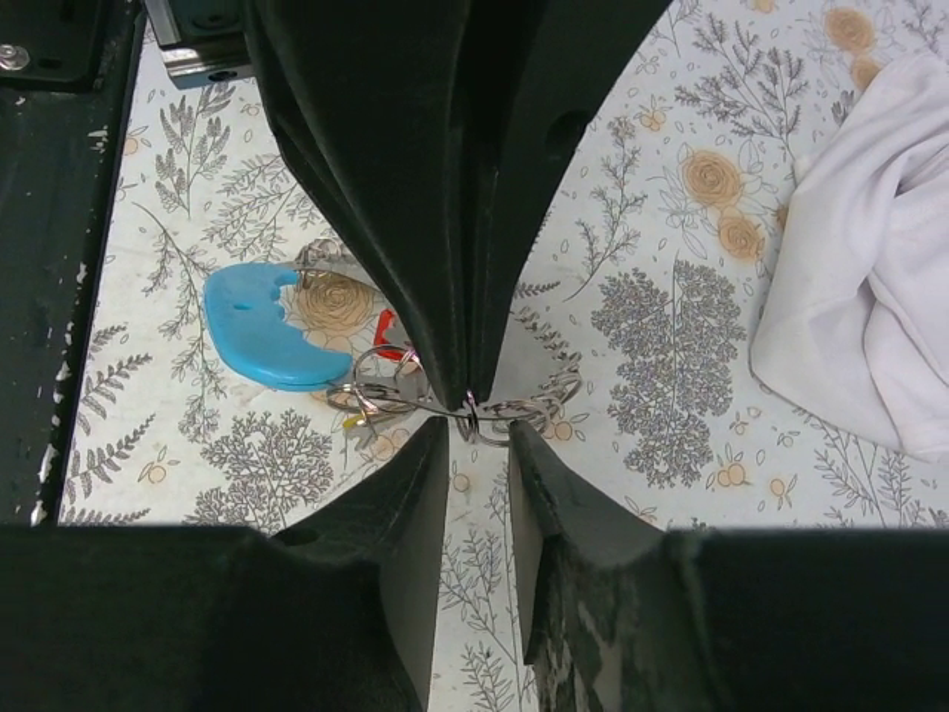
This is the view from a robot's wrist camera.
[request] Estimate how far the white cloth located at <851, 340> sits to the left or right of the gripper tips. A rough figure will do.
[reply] Right: 0.21 metres
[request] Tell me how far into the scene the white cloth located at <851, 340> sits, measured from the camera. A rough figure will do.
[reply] 0.33 metres
